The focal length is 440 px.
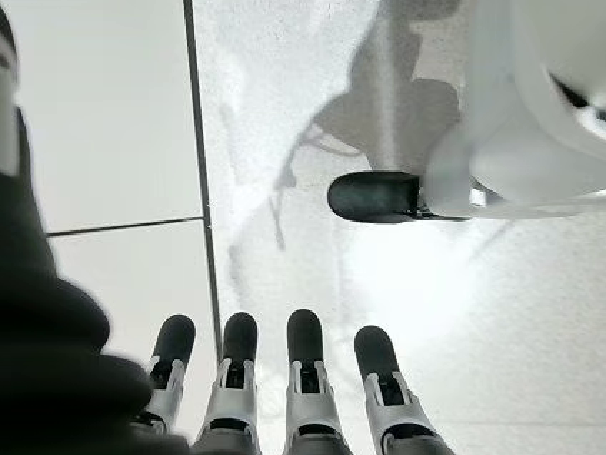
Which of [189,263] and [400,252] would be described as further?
[400,252]

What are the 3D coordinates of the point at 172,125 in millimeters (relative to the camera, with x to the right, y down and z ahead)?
(-136, -106, 456)

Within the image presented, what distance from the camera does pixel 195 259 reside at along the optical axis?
0.492m

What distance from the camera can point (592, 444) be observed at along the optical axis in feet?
2.012

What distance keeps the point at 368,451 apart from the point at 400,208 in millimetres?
332

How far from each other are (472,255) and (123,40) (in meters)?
0.477

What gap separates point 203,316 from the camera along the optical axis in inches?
19.82

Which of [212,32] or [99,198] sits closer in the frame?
[99,198]

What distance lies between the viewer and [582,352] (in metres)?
0.608

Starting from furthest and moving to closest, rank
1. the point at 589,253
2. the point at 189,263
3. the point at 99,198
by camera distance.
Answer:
1. the point at 589,253
2. the point at 189,263
3. the point at 99,198

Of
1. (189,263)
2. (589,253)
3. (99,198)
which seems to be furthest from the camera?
(589,253)

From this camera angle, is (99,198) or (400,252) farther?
(400,252)

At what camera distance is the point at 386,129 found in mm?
606

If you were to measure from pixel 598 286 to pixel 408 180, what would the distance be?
0.875 feet

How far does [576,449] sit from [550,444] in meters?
0.030

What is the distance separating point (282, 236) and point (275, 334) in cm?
13.8

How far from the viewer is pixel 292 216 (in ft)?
2.023

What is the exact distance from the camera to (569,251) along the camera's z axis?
1.976ft

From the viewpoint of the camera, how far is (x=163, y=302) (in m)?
0.409

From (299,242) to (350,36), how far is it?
274 mm

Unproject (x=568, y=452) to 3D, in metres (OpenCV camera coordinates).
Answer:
(0.331, 0.287, 0.615)

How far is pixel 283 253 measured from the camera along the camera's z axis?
620 millimetres

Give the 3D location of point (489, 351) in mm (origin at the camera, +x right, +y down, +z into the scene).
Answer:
(237, 161, 613)
